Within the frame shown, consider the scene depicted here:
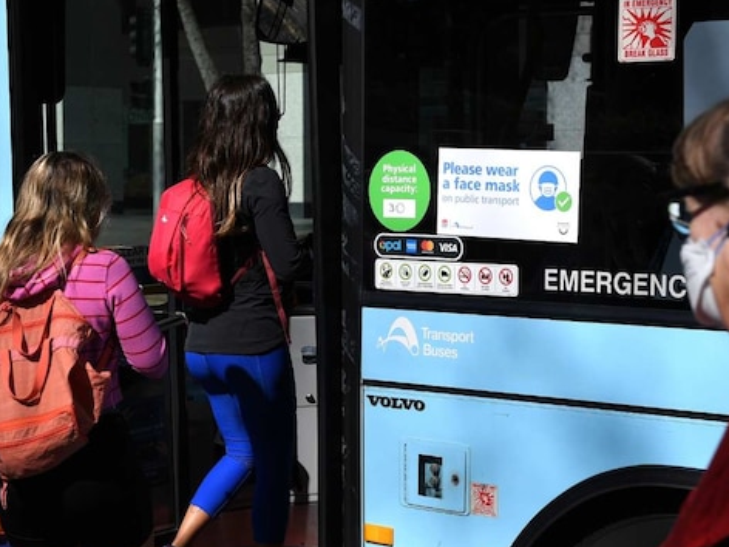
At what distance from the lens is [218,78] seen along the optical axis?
5.42 m

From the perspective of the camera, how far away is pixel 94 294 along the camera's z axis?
4101 millimetres

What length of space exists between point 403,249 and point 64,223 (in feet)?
2.96

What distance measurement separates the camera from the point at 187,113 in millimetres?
6071

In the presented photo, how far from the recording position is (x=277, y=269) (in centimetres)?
511

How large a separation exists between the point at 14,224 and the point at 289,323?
1857 millimetres

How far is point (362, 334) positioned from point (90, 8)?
2.11 m

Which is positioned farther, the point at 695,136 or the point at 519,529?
the point at 519,529

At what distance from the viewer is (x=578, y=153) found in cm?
372

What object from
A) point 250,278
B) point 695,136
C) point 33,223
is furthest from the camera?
point 250,278

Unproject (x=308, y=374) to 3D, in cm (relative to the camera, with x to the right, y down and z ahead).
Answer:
(-24, 43, 652)

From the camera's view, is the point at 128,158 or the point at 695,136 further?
the point at 128,158

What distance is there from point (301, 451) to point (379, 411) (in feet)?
8.14

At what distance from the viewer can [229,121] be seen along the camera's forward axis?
526 centimetres

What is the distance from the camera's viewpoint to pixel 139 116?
5.95 meters

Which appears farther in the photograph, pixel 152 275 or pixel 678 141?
pixel 152 275

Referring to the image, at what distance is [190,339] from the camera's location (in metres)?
5.43

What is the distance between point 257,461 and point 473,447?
160 centimetres

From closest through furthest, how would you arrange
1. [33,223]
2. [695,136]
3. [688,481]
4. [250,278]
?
[695,136] < [688,481] < [33,223] < [250,278]

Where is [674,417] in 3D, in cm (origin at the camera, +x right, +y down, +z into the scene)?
(72, 33, 354)

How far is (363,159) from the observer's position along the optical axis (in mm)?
4147

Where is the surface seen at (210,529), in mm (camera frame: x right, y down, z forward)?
(-644, 1072, 6478)

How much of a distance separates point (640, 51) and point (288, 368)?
215 cm
